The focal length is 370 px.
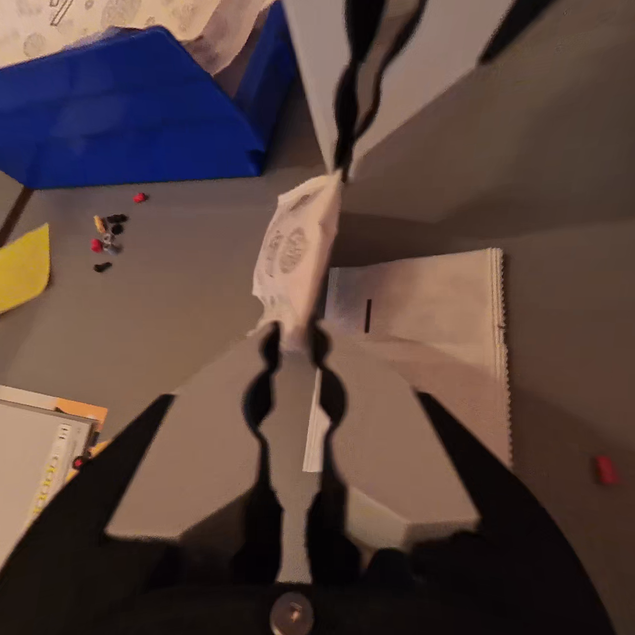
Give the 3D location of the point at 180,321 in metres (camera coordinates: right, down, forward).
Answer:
(-0.090, 0.004, 0.239)

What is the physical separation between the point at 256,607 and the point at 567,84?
0.28 meters

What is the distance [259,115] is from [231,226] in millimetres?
68

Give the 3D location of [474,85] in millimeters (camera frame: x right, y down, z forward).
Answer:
(93, -137, 245)

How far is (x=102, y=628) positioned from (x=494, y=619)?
52mm

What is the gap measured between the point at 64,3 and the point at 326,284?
275 mm

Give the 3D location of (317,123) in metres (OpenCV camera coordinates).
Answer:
(-0.001, -0.069, 0.144)

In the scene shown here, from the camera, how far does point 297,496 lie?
0.557ft

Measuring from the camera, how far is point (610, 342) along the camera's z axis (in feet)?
0.53

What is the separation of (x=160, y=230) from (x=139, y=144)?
0.186 feet

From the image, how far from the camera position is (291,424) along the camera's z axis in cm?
18.6

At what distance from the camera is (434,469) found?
74mm

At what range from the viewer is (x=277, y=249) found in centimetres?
16.1

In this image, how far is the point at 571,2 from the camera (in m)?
0.25

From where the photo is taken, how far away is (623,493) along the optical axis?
5.35 inches

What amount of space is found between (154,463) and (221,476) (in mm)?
15

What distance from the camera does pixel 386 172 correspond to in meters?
0.24

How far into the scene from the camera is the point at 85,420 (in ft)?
0.75
